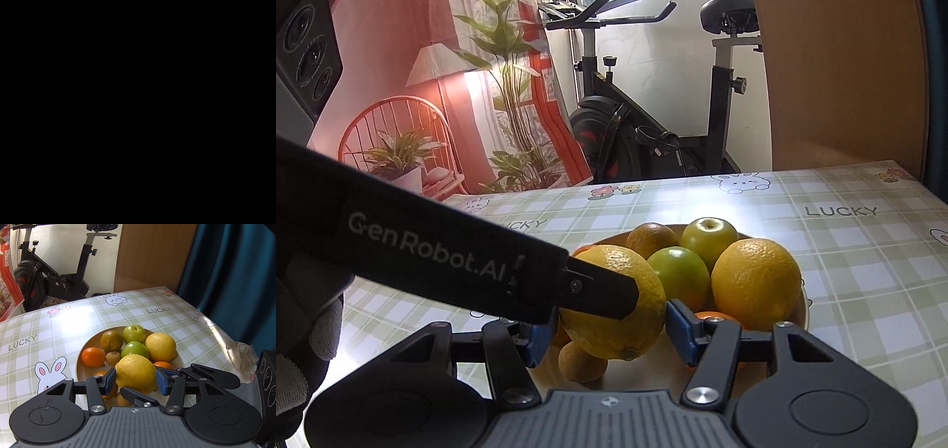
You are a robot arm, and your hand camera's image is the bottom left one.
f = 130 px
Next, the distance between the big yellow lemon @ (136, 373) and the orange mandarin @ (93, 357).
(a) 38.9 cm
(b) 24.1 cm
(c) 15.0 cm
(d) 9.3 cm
d
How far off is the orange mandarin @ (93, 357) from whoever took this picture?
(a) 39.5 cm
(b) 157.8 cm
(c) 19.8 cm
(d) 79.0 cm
c
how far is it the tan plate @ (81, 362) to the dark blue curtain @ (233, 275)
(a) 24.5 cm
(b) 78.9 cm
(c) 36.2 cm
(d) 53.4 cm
d
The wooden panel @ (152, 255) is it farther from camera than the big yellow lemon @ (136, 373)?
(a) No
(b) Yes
b
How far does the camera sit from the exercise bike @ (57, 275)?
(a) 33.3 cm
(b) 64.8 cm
b
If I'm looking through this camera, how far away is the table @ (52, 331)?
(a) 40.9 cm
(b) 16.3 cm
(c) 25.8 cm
c
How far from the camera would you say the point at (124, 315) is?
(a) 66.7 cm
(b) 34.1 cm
b
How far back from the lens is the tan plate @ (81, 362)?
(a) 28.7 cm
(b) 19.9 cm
b
